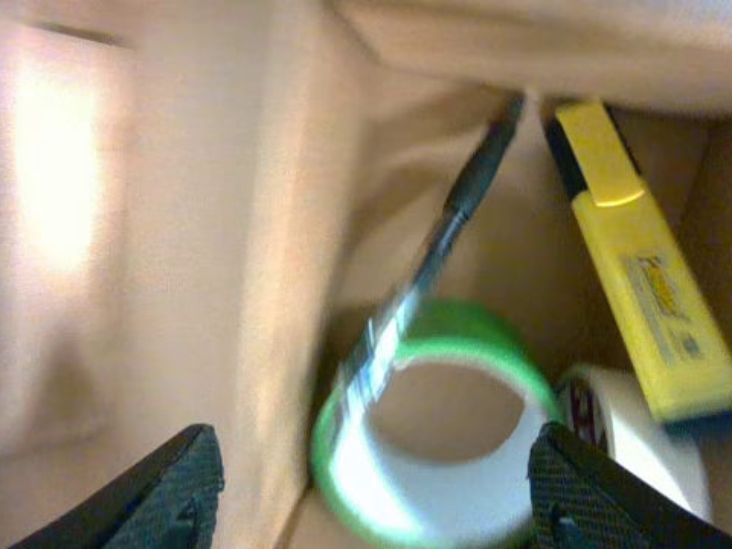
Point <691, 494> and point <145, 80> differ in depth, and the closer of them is point <691, 494>.
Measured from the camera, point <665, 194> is 19 cm away.
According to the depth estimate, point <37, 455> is 27 cm from the camera.
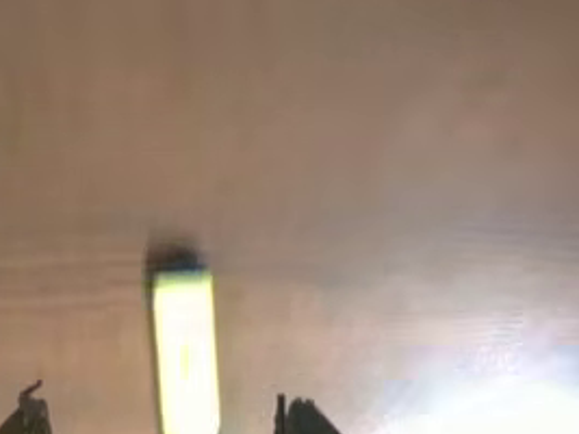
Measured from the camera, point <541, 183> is 35 cm away.
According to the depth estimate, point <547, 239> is 35 cm from the camera.
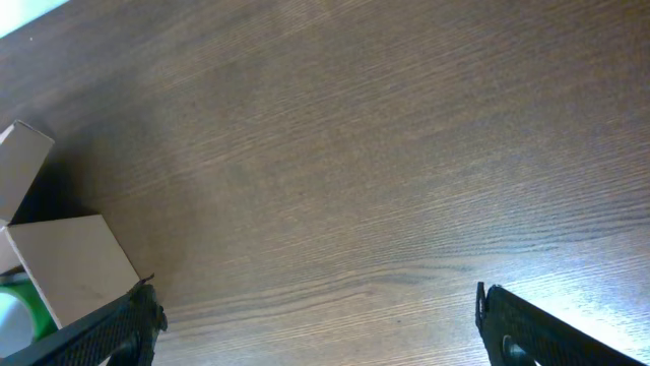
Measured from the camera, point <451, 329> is 32 cm away.
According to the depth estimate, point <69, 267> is 33 cm from the camera.
